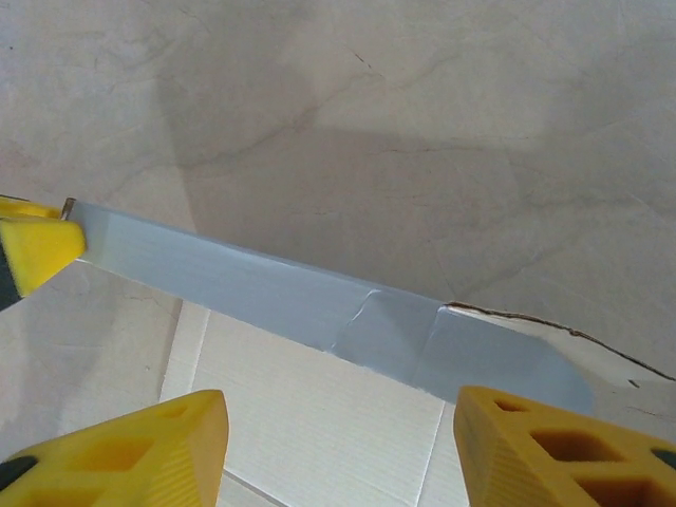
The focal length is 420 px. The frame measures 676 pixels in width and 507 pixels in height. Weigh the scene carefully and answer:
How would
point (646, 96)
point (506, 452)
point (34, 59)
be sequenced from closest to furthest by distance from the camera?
point (506, 452), point (646, 96), point (34, 59)

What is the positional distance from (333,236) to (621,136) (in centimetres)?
18.1

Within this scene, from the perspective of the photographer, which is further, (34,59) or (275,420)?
(34,59)

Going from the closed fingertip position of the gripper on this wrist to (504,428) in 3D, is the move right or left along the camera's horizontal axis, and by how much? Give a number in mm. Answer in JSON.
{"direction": "right", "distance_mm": 27}

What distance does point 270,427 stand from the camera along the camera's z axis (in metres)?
0.301

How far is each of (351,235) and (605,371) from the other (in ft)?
0.553

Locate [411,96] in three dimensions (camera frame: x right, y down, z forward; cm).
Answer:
(5.3, -10.7, 27.9)

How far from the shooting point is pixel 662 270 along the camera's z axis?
0.215 m

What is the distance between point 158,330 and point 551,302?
299mm

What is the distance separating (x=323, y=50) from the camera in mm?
310

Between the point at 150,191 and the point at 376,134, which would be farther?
the point at 150,191

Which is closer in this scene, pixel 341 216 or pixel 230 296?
pixel 230 296

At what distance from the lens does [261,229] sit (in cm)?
31.9

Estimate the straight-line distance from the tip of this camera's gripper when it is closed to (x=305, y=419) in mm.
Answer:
214

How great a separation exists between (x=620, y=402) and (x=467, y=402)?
0.189 meters

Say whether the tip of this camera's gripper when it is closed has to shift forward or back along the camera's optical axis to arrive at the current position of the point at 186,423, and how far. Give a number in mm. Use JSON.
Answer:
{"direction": "back", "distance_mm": 18}

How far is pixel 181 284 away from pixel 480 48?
23.1cm

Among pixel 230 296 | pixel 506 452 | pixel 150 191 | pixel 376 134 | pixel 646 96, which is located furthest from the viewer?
pixel 150 191

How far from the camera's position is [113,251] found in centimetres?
19.8

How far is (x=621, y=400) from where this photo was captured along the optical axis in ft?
0.714

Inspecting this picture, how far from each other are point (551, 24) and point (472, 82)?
0.054m

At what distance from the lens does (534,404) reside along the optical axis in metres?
0.079

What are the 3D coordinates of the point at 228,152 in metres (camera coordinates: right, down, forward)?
(-0.085, -0.083, 0.338)

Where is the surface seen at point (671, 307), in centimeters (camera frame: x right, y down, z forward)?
(17.5, 2.7, 21.2)

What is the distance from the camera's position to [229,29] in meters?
0.349

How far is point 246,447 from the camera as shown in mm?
307

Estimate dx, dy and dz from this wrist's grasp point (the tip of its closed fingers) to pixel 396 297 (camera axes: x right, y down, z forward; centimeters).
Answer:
(2.1, -2.0, 5.5)
